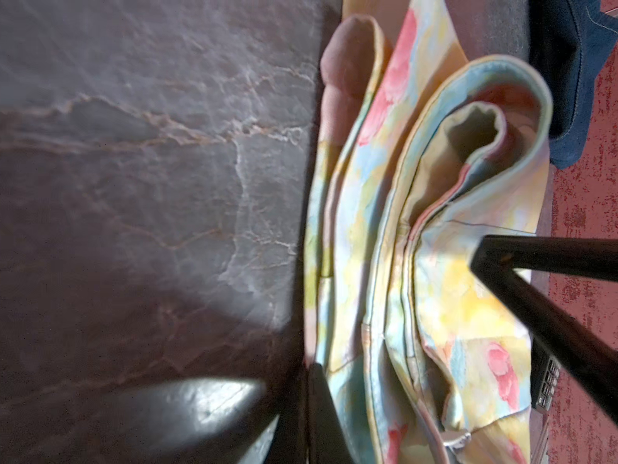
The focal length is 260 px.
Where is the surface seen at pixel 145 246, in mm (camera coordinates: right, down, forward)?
(-41, 3, 65)

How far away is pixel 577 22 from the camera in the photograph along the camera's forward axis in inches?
11.78

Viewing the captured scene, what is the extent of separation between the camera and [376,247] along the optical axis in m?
0.10

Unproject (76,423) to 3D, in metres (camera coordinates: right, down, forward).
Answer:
(-0.051, 0.040, 0.057)

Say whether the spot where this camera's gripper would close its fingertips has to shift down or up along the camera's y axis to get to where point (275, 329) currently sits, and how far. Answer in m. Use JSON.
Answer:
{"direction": "up", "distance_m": 0.019}

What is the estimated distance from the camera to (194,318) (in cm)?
7.3

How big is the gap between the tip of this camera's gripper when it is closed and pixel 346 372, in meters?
0.02

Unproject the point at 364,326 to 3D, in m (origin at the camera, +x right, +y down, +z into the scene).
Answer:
(0.022, 0.035, 0.103)

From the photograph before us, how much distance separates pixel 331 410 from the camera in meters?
0.07

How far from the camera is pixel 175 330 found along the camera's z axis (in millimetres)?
70

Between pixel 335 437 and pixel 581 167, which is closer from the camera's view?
pixel 335 437

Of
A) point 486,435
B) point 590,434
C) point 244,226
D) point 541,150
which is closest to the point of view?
point 244,226

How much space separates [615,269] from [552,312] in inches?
0.91

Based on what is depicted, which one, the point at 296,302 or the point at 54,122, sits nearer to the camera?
the point at 54,122

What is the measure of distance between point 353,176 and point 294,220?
2.6 cm

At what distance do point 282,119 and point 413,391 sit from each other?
0.368ft

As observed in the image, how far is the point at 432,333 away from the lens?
123mm

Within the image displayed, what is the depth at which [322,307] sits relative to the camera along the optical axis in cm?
9.6

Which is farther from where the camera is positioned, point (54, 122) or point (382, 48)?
point (382, 48)

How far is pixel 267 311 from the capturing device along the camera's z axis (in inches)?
3.50

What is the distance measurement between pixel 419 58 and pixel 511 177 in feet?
0.21

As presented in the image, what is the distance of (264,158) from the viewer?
0.09 metres

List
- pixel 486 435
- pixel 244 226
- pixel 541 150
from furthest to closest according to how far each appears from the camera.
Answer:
pixel 486 435, pixel 541 150, pixel 244 226

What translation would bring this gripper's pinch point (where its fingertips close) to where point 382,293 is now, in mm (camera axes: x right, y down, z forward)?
(31, -27, 13)

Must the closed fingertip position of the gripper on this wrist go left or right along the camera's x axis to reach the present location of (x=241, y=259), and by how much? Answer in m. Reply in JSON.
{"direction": "left", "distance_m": 0.020}

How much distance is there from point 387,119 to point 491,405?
5.96 inches

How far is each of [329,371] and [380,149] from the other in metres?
0.08
